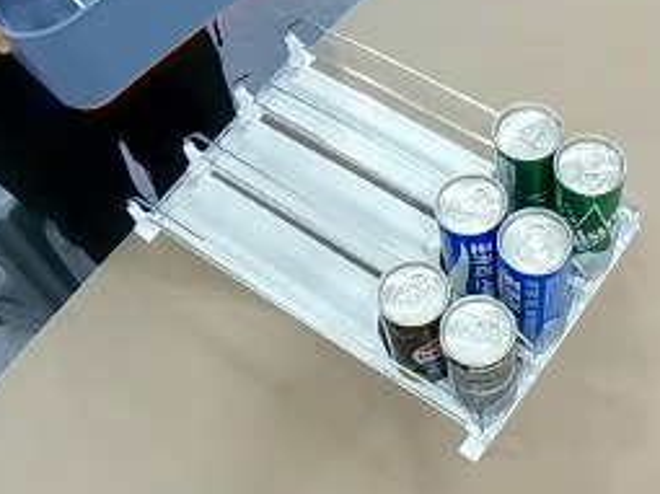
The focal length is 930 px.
1. To push the black-and-silver can seen at (x=477, y=332) aside, should the gripper travel along the left or right part of the frame?
a. left b. right
b.
2. Would shoving the black-and-silver can seen at (x=477, y=332) leftward bring it closer to the middle of the picture?
a. no b. yes
b.
